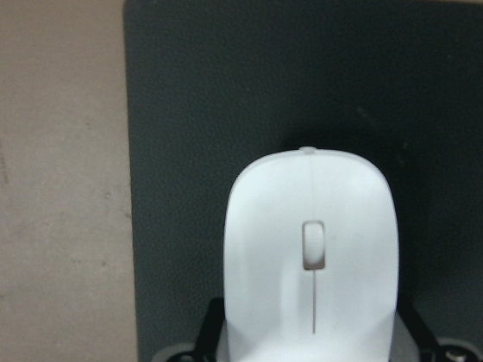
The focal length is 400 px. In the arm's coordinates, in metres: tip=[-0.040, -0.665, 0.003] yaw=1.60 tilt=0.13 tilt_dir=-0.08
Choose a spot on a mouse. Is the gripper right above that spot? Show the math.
Mouse: at (311, 234)
Where the gripper would land: (307, 317)
Offset right in the picture ~ 0.000 m
Offset up in the picture ~ 0.044 m
Picture right, in the arm's axes = (cos(yaw), sin(yaw)) = (cos(1.60), sin(1.60)) = (-0.029, 1.000)
Picture up, in the arm's axes = (-sin(yaw), cos(yaw)) = (-1.000, -0.029)
Move = offset right * picture right + offset up * picture up = 0.000 * (-0.029, 1.000) + 0.044 * (-1.000, -0.029) = (-0.044, -0.001) m
Target = tip + move = (-0.040, -0.665) + (-0.044, -0.001) = (-0.084, -0.666) m
Distance to move = sqrt((-0.044)**2 + (-0.001)**2) = 0.044 m
Lined up (within 0.02 m)? 0.044 >= 0.02, so no
